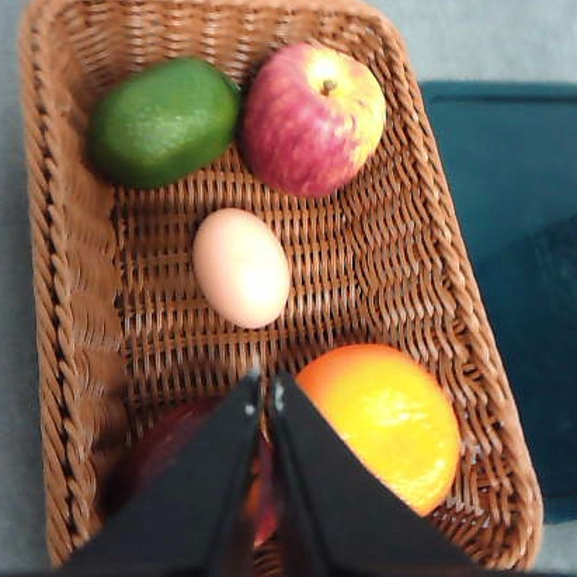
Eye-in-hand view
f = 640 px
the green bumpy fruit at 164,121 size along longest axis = 8.1 centimeters
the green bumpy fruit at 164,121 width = 5.1 centimeters
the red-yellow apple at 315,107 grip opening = 6.8 centimeters
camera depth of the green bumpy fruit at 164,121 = 29.3 centimeters
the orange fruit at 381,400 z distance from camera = 26.5 centimeters
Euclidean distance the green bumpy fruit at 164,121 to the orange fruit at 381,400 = 15.6 centimeters
